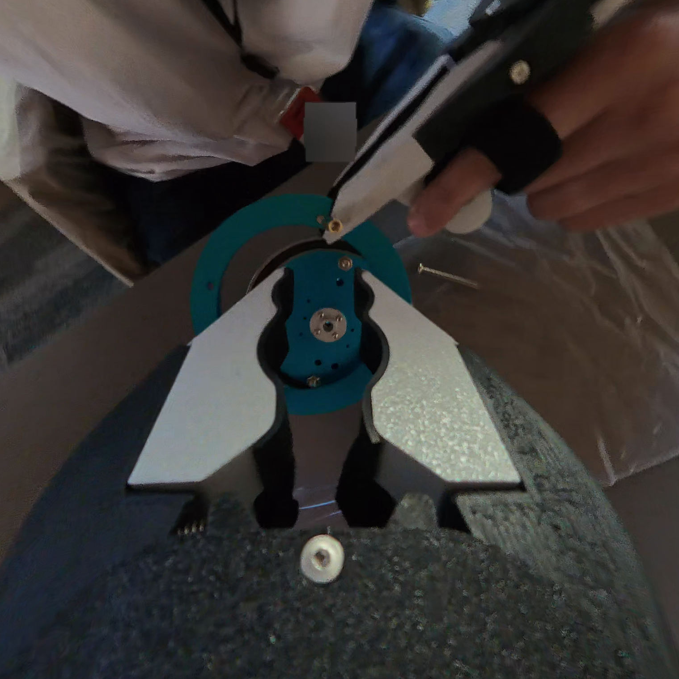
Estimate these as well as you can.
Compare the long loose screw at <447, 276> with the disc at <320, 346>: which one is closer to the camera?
the disc
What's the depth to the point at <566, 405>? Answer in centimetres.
21.2 cm
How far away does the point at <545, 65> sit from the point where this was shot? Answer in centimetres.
11.2 cm
